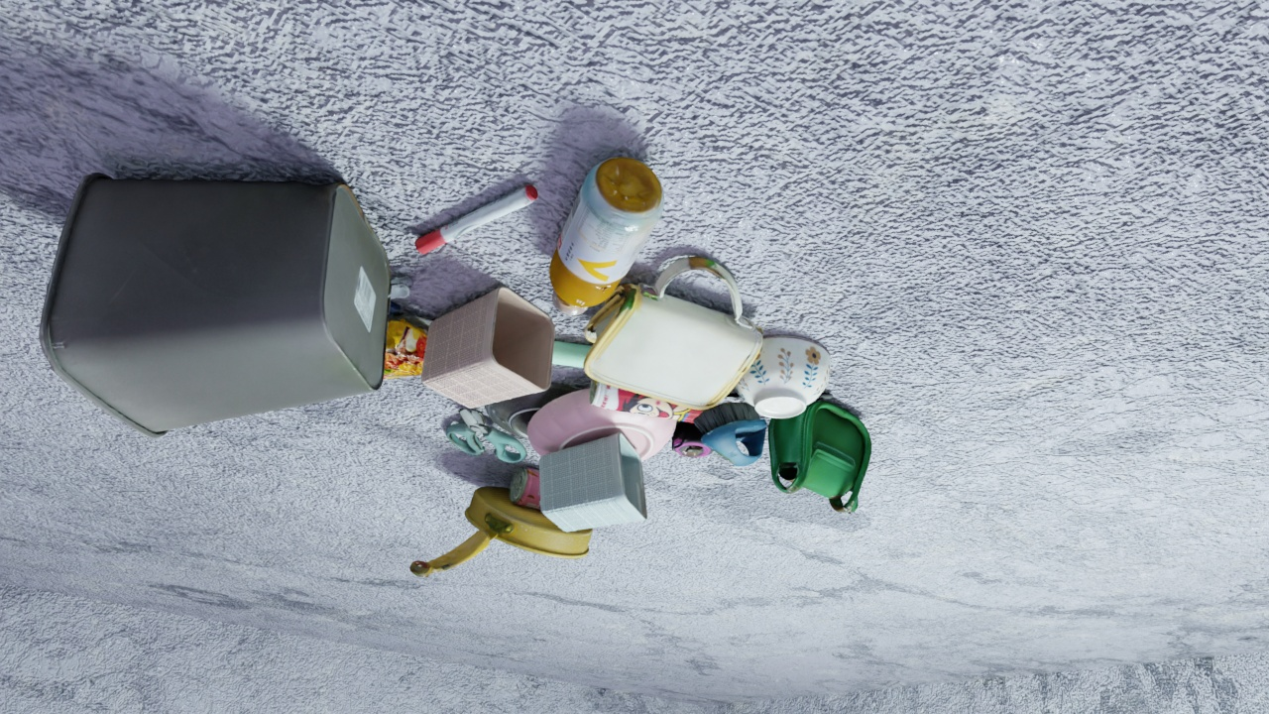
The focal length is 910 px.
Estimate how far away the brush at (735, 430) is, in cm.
104.1
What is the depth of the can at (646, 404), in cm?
105.7
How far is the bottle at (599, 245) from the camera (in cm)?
79.1
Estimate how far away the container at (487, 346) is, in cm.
95.1
